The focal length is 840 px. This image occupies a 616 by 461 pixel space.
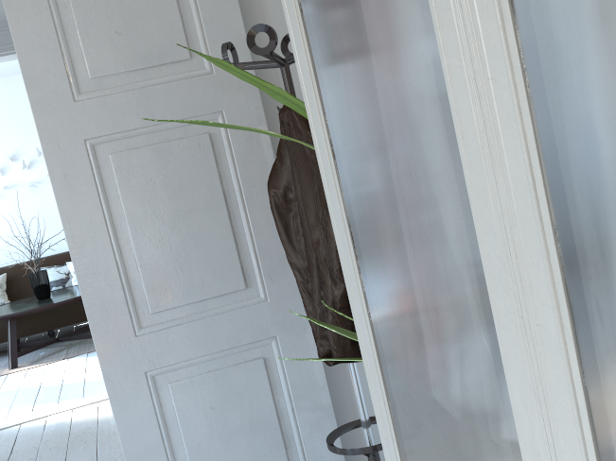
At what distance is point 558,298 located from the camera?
0.55 meters

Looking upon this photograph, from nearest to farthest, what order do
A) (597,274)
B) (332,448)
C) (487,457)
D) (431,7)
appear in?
(431,7) → (332,448) → (597,274) → (487,457)

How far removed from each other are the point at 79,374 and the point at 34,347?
1.38 meters

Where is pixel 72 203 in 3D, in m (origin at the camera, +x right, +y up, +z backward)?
(-0.69, 0.08, -2.47)

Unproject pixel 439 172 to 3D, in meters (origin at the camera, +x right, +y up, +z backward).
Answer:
(0.50, 0.22, -3.21)

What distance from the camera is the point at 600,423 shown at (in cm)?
288

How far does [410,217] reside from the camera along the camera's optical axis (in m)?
3.30

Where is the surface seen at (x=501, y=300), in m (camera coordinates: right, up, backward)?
(0.15, -0.05, -0.64)

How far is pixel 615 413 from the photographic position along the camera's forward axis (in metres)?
2.67

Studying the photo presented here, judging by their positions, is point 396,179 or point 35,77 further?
point 396,179

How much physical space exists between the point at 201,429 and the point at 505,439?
3.61 feet

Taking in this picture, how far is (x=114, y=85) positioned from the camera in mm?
2496

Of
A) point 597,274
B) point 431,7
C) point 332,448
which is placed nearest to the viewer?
point 431,7

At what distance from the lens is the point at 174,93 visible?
2530mm

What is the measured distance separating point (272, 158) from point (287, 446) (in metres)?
0.92

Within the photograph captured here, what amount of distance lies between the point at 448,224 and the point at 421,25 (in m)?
0.76

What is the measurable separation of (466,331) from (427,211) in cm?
49

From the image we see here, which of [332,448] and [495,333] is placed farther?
[495,333]

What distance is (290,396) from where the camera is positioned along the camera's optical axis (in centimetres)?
265

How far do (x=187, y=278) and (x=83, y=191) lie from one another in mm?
401

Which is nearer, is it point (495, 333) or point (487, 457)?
point (487, 457)

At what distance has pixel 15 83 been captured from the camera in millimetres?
9124

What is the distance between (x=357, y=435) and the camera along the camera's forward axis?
2.80 meters
